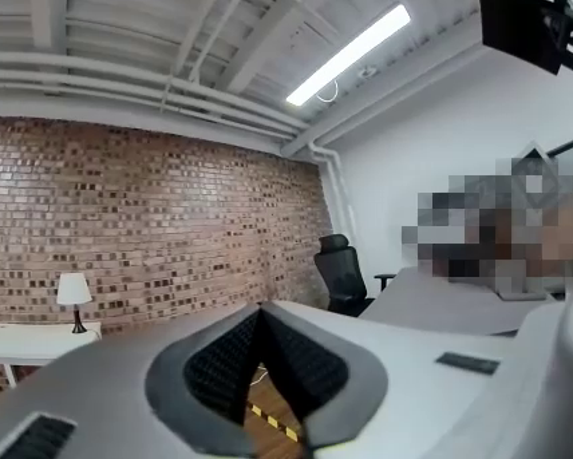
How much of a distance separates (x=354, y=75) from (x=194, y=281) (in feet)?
9.01

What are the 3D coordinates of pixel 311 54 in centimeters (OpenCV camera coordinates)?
(31.7, -169.6, 157.1)

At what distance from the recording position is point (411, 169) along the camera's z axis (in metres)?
2.21

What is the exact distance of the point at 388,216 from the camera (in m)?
2.46

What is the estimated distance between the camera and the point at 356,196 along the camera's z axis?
8.915 ft

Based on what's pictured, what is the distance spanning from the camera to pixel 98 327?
0.92 m

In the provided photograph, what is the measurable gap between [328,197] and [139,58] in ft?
9.67

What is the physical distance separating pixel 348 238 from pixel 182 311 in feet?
7.05

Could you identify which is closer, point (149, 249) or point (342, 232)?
point (149, 249)

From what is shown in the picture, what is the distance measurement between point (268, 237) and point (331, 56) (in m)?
1.76

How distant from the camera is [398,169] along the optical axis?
2311 mm

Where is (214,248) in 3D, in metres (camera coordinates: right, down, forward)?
(-0.633, 0.178, 1.731)

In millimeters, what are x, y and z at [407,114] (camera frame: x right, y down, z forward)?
(1532, -1336, 2109)

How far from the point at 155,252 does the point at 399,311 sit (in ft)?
5.22

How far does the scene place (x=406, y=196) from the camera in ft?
7.52

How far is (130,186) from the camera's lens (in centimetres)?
126.7

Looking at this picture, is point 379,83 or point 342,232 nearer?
point 379,83

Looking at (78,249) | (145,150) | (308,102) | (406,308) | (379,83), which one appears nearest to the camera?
(406,308)

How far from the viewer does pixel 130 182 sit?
1266 millimetres

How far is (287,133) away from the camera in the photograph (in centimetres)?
244.2

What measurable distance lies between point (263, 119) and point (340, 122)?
2.870 feet

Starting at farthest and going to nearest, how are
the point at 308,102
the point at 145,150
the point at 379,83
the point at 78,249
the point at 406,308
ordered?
the point at 308,102, the point at 379,83, the point at 145,150, the point at 78,249, the point at 406,308

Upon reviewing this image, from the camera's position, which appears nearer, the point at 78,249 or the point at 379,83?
the point at 78,249
